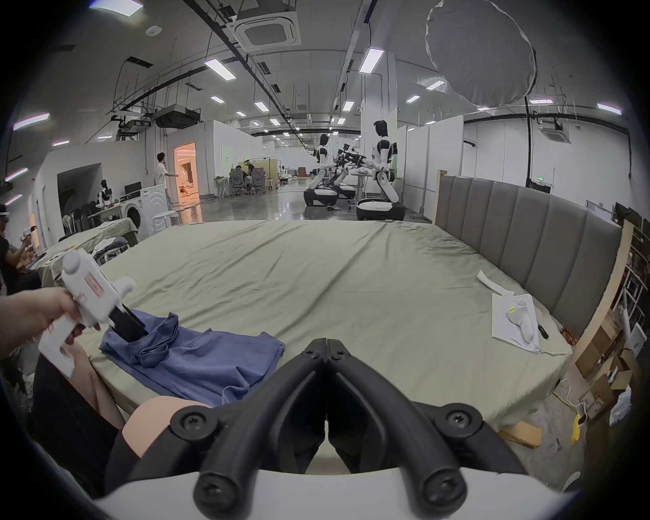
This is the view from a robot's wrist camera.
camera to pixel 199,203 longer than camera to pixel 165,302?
Yes
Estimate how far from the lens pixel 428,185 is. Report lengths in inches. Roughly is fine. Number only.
119
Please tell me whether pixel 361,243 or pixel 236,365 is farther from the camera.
pixel 361,243
